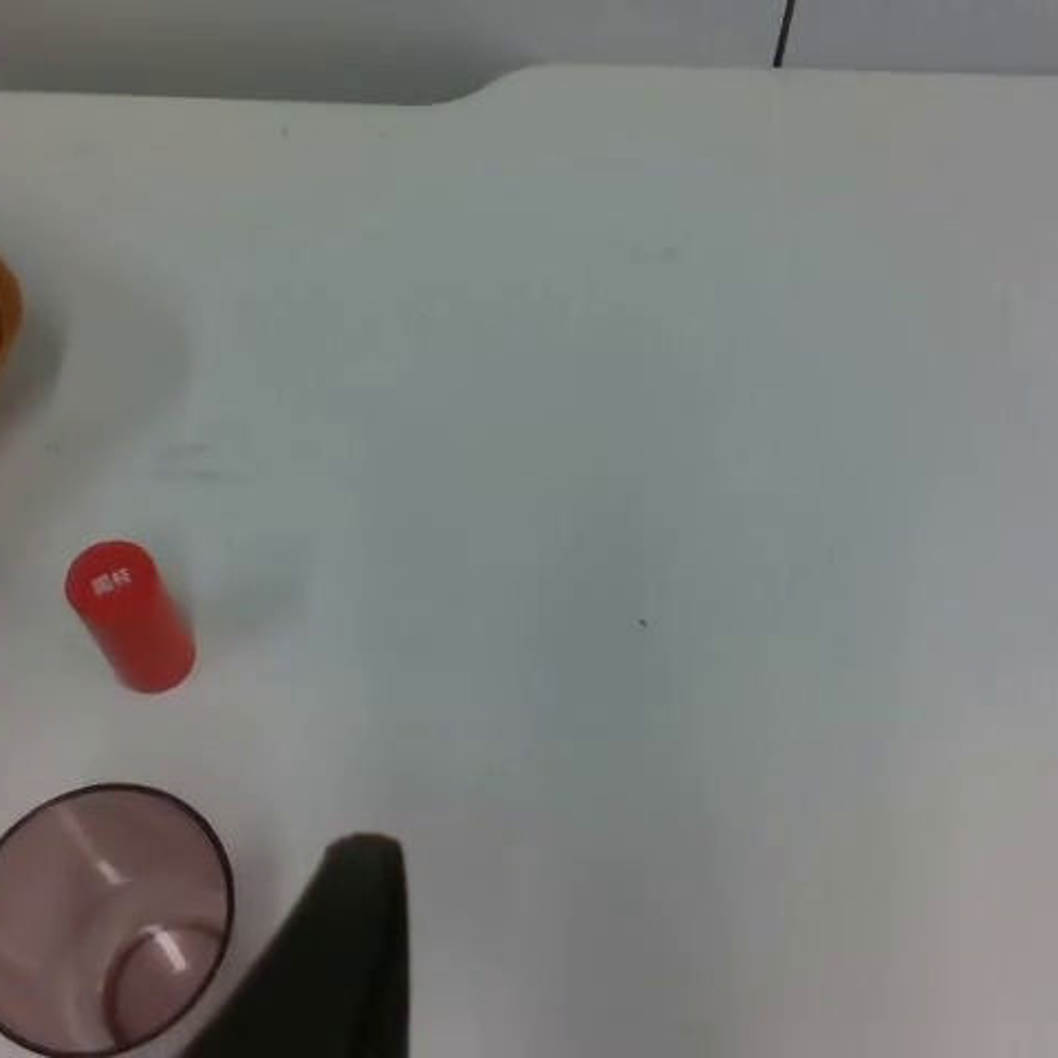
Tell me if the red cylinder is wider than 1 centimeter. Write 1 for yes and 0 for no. 1
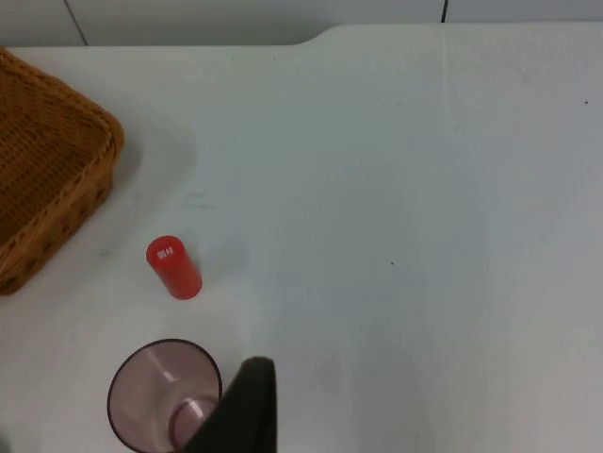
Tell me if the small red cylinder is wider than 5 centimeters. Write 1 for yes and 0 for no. 0
